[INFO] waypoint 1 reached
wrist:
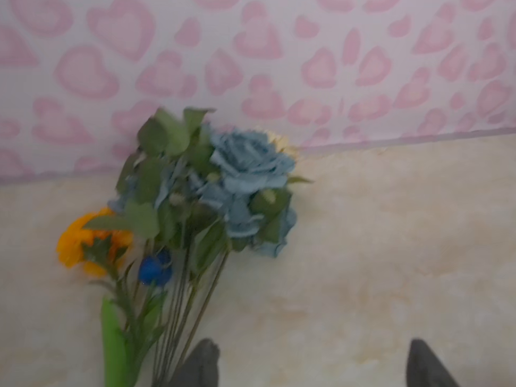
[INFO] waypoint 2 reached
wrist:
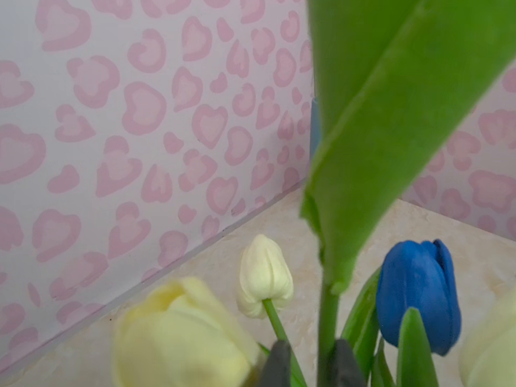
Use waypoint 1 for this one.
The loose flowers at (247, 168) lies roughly three hundred one millimetres from the fingertips.
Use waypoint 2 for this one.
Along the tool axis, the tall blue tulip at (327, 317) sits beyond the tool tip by eight millimetres.
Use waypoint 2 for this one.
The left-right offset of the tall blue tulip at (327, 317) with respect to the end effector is six millimetres right.
